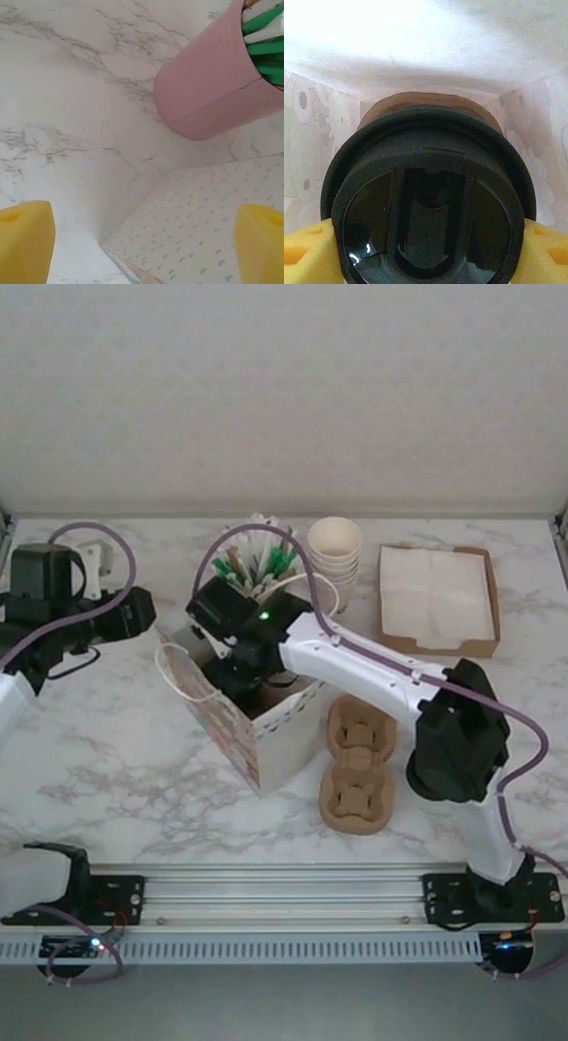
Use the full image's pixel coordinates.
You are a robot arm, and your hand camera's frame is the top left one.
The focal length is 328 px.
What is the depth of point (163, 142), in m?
0.365
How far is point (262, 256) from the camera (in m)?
0.075
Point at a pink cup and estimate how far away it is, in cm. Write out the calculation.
Position in the image: (211, 93)
Edge pixels: (194, 38), (241, 125)
Size in the image = √((241 - 194)² + (125 - 38)²) = 99 px
Real size ≈ 9.2 cm
Depth = focal length · real size / size in the image = 328 · 9.2 / 99 = 30.5 cm
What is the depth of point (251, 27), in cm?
22.8
